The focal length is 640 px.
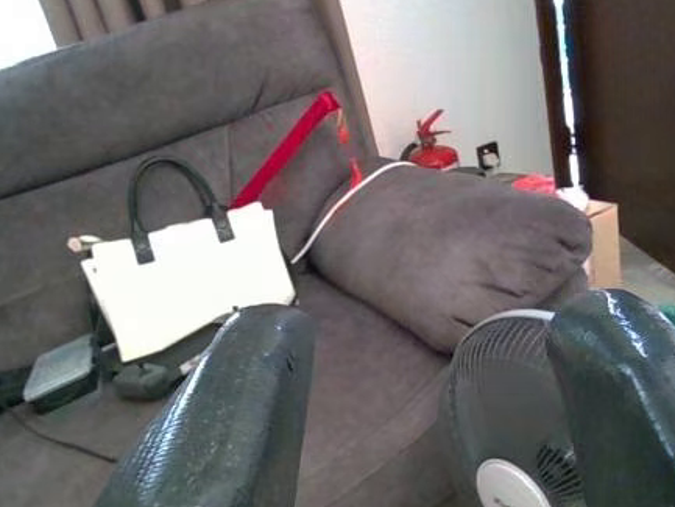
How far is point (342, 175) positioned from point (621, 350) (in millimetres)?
1127

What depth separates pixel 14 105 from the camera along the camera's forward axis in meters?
1.087

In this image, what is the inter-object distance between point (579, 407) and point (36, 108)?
45.75 inches

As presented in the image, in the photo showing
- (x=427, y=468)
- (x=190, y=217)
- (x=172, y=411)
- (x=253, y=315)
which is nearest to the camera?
(x=172, y=411)

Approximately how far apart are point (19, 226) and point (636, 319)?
1123 millimetres

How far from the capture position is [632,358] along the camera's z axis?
2.93 inches

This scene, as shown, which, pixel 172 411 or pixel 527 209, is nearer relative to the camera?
pixel 172 411

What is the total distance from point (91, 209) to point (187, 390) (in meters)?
1.087

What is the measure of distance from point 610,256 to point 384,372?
587 millimetres

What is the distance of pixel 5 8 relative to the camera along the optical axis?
4.346 ft

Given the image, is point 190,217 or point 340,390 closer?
point 340,390

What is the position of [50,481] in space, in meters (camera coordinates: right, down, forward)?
(-0.344, 0.275, 0.769)

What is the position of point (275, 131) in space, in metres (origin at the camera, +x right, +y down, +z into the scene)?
(-0.113, -0.222, 1.189)

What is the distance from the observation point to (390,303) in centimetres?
89.5

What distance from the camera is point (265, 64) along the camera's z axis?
120.0 centimetres

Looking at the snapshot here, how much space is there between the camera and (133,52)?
3.755 feet

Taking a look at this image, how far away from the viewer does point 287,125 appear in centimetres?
119.8

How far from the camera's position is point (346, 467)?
75.4 cm

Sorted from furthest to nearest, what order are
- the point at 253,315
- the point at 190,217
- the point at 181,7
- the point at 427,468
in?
the point at 181,7 > the point at 190,217 > the point at 427,468 > the point at 253,315

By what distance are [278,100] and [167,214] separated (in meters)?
0.309

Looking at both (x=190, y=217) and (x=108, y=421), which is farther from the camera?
(x=190, y=217)

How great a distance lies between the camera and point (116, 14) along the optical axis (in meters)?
1.344

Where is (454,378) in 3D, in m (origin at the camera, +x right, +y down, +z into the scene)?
(0.130, 0.140, 0.689)
